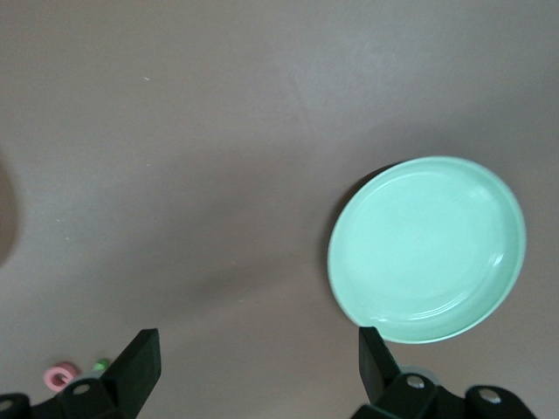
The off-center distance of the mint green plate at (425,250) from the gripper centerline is 6.6 inches right.
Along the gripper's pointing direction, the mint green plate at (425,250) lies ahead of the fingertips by 7.7 inches.
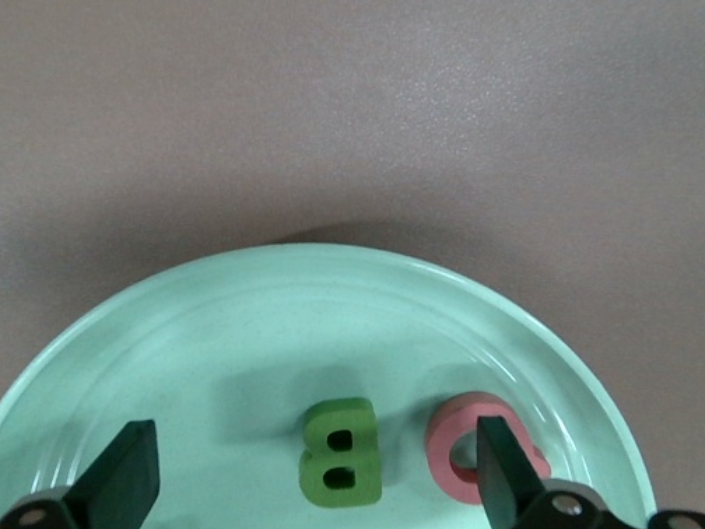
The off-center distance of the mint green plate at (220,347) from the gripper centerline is 1.2 inches left.
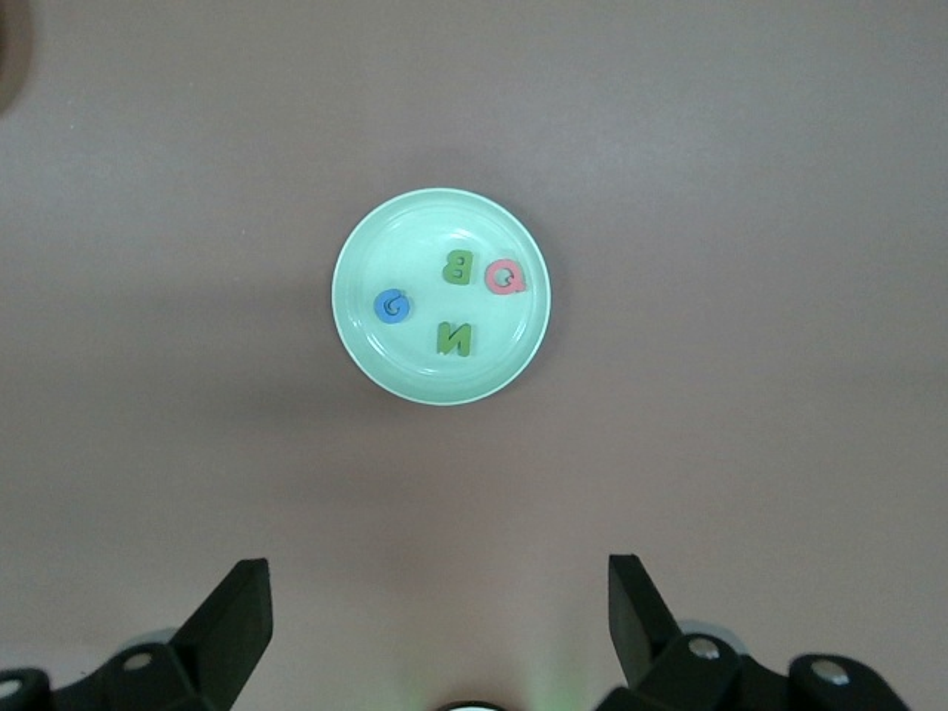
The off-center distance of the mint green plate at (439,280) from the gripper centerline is 0.8 inches left.
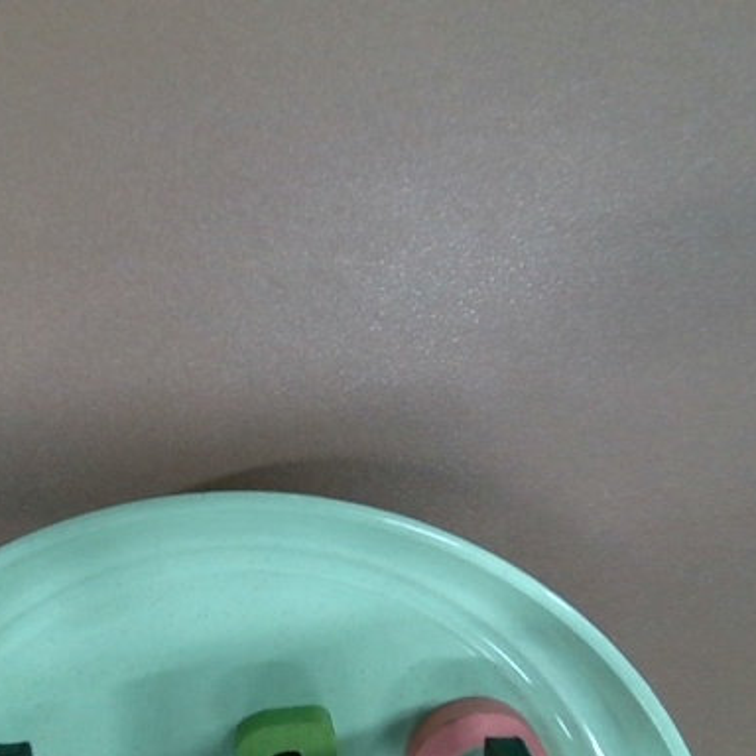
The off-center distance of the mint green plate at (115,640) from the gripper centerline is 1.2 inches left.
